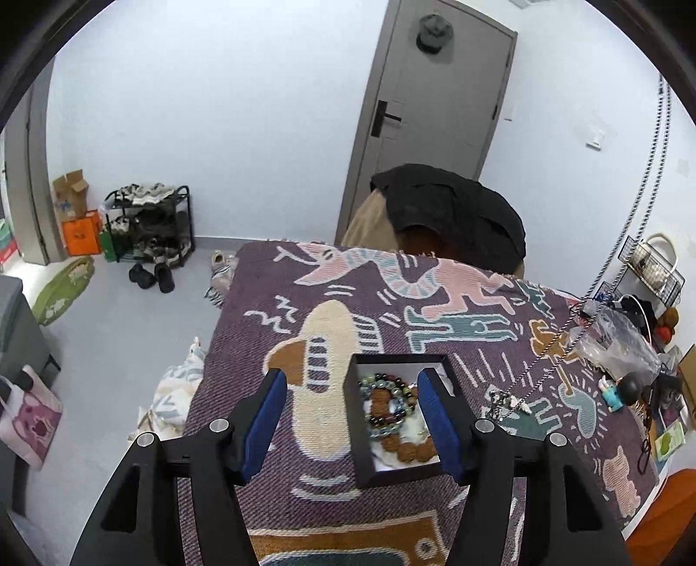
Q: Of the spot at column 499, row 141 and the spot at column 231, row 105, which lies nearer to the camera? Tell me briefly.
A: The spot at column 231, row 105, I think.
Q: Of the spot at column 230, row 162 and the spot at column 301, row 410, which lies nearer to the camera? Tell me briefly.
A: The spot at column 301, row 410, I think.
Q: Of the spot at column 362, row 142 and the spot at column 446, row 427, which lies nearer to the camera? Tell me briefly.
A: The spot at column 446, row 427, I think.
Q: Work out how far the spot at column 323, row 475 is from the camera's viewpoint. Tell me briefly.
A: 20.3 cm, roughly.
Q: need distance the spot at column 362, row 142 to the spot at column 231, row 105
Tell me briefly.
A: Looks like 82.3 cm.
